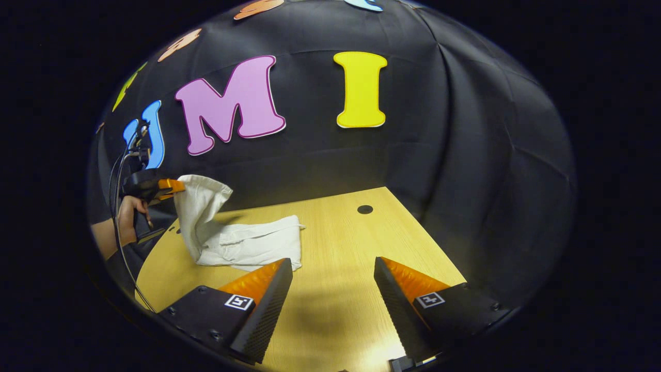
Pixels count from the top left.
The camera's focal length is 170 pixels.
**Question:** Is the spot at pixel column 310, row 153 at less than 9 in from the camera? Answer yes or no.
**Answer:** No

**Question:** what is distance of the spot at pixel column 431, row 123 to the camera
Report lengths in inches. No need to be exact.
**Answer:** 20 in

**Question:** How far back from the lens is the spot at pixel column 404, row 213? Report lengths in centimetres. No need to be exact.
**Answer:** 52 cm

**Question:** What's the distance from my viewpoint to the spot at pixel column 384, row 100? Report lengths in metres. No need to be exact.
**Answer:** 0.45 m

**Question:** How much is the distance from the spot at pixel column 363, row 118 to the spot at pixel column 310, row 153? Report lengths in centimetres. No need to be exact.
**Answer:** 22 cm

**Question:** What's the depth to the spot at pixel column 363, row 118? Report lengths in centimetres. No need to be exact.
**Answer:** 47 cm

